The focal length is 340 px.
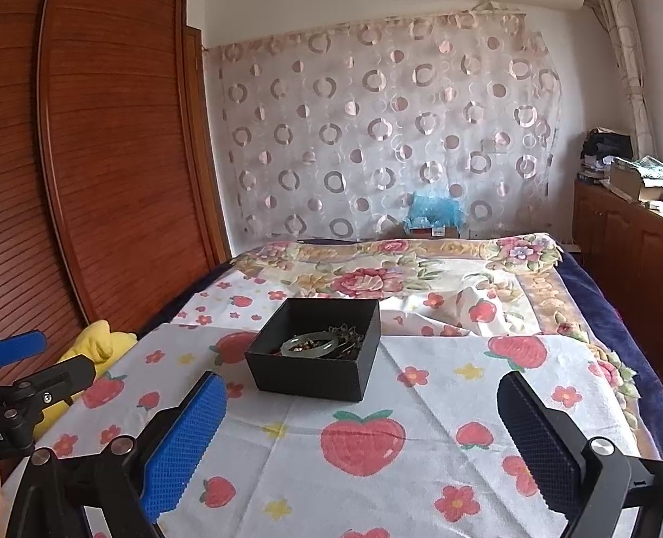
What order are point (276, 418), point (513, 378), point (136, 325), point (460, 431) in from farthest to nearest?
point (136, 325), point (276, 418), point (460, 431), point (513, 378)

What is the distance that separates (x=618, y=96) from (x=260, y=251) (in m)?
2.465

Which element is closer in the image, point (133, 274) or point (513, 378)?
point (513, 378)

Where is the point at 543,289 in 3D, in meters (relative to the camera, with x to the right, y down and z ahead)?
(0.716, 0.066, 0.970)

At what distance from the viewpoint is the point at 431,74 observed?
1.733 m

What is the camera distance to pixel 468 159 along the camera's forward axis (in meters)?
1.892

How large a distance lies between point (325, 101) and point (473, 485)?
2153 millimetres

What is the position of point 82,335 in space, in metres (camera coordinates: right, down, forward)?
(-0.570, 0.141, 0.593)

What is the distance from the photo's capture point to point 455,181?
1.982 m

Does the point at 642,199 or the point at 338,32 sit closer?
the point at 642,199

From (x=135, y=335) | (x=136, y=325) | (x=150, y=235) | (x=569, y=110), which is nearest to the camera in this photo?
(x=135, y=335)

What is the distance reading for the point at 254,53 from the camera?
1918mm

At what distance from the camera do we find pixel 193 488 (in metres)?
0.241

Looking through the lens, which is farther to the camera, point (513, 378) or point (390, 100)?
point (390, 100)

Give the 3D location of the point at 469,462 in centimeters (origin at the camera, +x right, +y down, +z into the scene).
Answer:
(11.5, 16.5, 23.3)

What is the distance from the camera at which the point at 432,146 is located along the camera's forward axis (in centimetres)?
192.8

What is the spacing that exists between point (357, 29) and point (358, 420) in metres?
2.193

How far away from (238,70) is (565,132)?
2.220m

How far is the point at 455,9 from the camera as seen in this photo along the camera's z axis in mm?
1525

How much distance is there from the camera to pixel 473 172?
1912mm

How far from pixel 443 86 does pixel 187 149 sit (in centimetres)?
149.8

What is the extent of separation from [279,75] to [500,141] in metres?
1.487

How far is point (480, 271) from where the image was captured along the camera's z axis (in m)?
1.173
